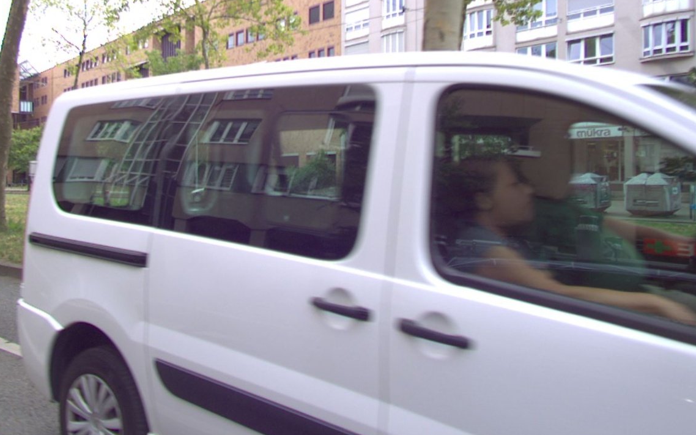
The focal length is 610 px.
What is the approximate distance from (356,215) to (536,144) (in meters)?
1.09

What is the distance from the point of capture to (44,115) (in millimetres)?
3052

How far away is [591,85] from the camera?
168 centimetres

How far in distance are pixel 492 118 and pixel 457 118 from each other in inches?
3.8

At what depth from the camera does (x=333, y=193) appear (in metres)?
2.09

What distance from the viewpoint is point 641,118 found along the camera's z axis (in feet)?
5.12

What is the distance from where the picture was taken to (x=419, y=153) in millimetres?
1899

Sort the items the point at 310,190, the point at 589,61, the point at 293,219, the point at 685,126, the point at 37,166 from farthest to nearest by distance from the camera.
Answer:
the point at 293,219 → the point at 37,166 → the point at 310,190 → the point at 589,61 → the point at 685,126

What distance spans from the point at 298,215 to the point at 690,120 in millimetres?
2812

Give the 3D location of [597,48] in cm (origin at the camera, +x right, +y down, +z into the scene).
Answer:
(65, -44, 167)

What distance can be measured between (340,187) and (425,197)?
470mm

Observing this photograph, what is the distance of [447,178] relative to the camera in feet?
5.98

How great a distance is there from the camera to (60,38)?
30.3 m

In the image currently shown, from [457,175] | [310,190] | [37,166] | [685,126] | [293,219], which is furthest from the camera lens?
[293,219]

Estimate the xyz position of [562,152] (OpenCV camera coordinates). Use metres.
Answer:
(1.06, -0.33, 3.21)

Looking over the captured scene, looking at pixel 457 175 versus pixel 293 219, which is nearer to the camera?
pixel 457 175

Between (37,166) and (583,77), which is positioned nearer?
(583,77)

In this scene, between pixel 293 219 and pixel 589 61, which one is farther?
pixel 293 219

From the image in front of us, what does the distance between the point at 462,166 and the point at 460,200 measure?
3.8 inches

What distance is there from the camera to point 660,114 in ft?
5.19

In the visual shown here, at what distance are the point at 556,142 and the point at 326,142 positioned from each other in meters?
1.46

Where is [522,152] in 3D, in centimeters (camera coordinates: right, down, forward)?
(86, -33, 319)

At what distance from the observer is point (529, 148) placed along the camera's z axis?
3194 millimetres
